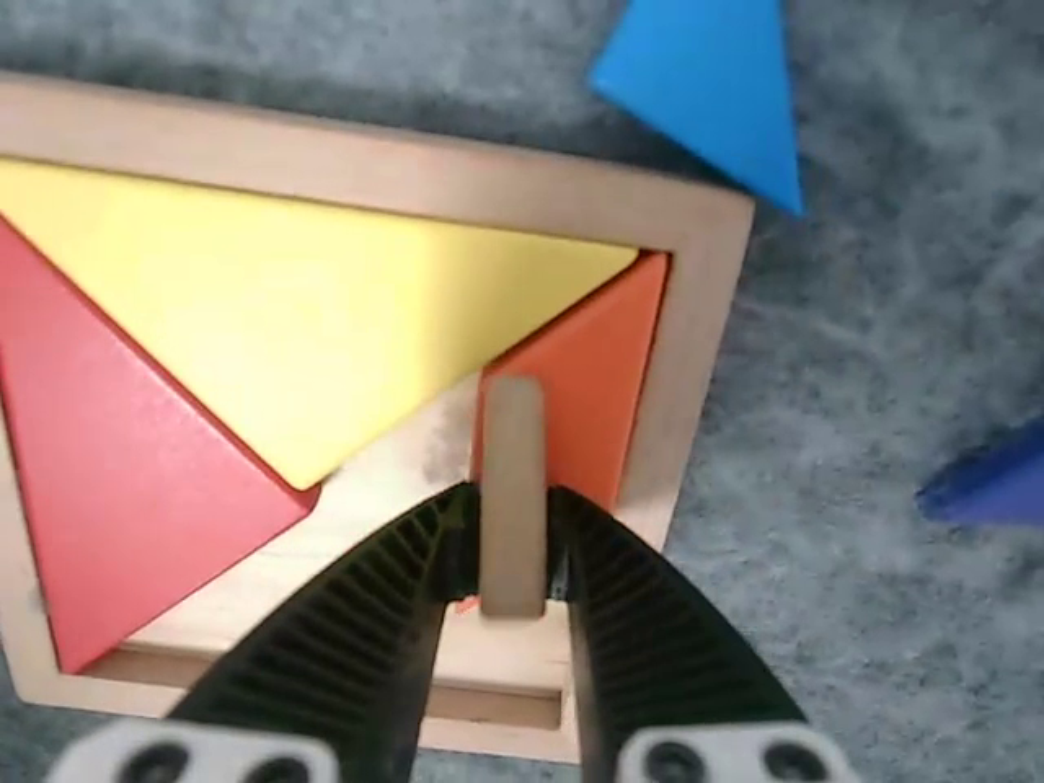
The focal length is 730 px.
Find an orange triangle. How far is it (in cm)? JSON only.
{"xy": [602, 380], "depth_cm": 11.8}
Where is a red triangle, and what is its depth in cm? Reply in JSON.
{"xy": [132, 480], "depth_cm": 12.8}
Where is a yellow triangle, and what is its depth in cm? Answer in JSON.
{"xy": [312, 294], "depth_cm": 11.3}
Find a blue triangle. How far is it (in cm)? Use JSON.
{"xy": [718, 90], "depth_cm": 9.7}
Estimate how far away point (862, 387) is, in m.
0.127
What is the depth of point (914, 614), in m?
0.149
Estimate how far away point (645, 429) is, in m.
0.122
